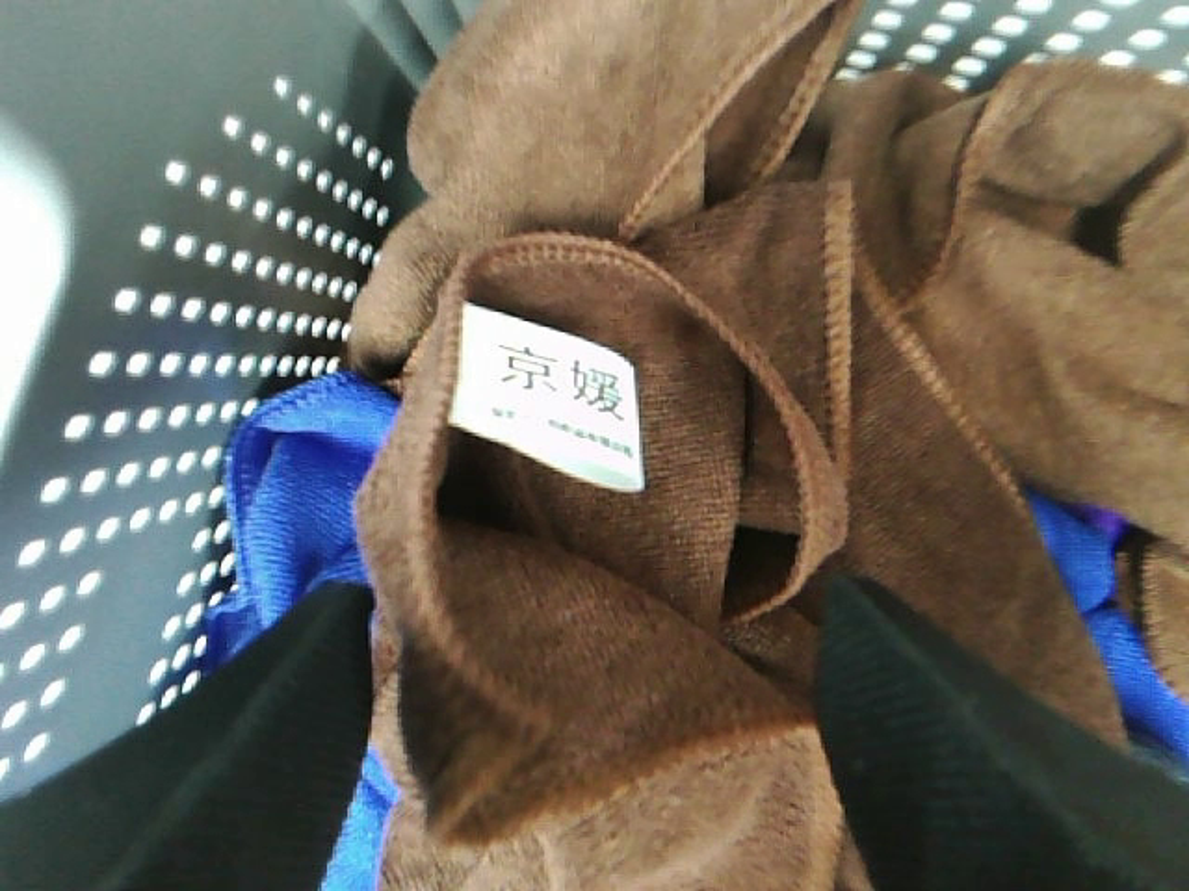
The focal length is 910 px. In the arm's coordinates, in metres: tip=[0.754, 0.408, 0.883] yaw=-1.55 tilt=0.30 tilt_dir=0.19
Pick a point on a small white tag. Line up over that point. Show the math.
Small white tag: pixel (543, 390)
Spot straight below the gripper: (595, 597)
Error right in the picture ≈ -0.008 m
Error up in the picture ≈ 0.032 m
Picture right, in the arm's axes = (cos(yaw), sin(yaw)) = (cos(-1.55), sin(-1.55)) = (0.021, -1.000)
Picture up, in the arm's axes = (-sin(yaw), cos(yaw)) = (1.000, 0.021)
Move = error right · picture right + error up · picture up = -0.008 · (0.021, -1.000) + 0.032 · (1.000, 0.021) = (0.032, 0.009) m
Goal = tip + move = (0.754, 0.408) + (0.032, 0.009) = (0.786, 0.417) m
Distance to move = √(0.032² + 0.009²) = 0.033 m
Lined up before the move (within 0.02 m)? 0.033 ≥ 0.02, so no
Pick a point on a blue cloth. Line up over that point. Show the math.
Blue cloth: pixel (300, 459)
Spot straight below the gripper: (595, 597)
Error right in the picture ≈ -0.065 m
Error up in the picture ≈ 0.013 m
Picture right, in the arm's axes = (cos(yaw), sin(yaw)) = (cos(-1.55), sin(-1.55)) = (0.021, -1.000)
Picture up, in the arm's axes = (-sin(yaw), cos(yaw)) = (1.000, 0.021)
Move = error right · picture right + error up · picture up = -0.065 · (0.021, -1.000) + 0.013 · (1.000, 0.021) = (0.012, 0.065) m
Goal = tip + move = (0.754, 0.408) + (0.012, 0.065) = (0.766, 0.473) m
Distance to move = √(0.012² + 0.065²) = 0.066 m
Lined up before the move (within 0.02 m)? 0.066 ≥ 0.02, so no
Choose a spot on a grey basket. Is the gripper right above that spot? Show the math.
Grey basket: pixel (205, 171)
Spot straight below the gripper: (595, 597)
Error right in the picture ≈ -0.062 m
Error up in the picture ≈ 0.065 m
Picture right, in the arm's axes = (cos(yaw), sin(yaw)) = (cos(-1.55), sin(-1.55)) = (0.021, -1.000)
Picture up, in the arm's axes = (-sin(yaw), cos(yaw)) = (1.000, 0.021)
Move = error right · picture right + error up · picture up = -0.062 · (0.021, -1.000) + 0.065 · (1.000, 0.021) = (0.064, 0.063) m
Goal = tip + move = (0.754, 0.408) + (0.064, 0.063) = (0.818, 0.471) m
Distance to move = √(0.064² + 0.063²) = 0.090 m
Lined up (within 0.02 m)? 0.090 ≥ 0.02, so no
